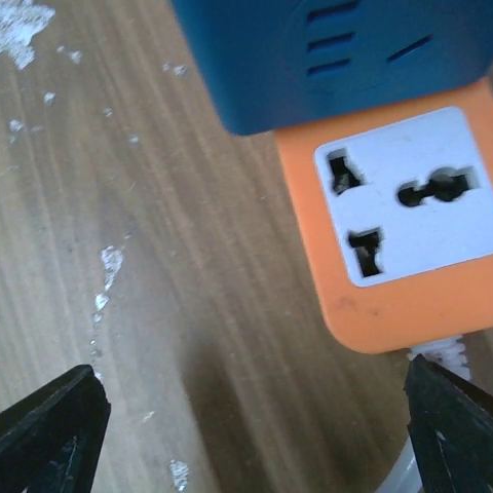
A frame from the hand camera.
Input: If a robot correctly reported which side of the orange strip seen at (484, 297) the blue plug seen at (345, 58) is on, what did it report, left or right?
Output: left
Input: Would a rule saying the gripper must be to the right of the orange strip seen at (484, 297), in the camera's view, be satisfied?
Output: no
Input: With sorted(objs, key=lambda o: -o.x), would the blue plug seen at (345, 58) appear before or after a detection at the image's centre column?
Output: before
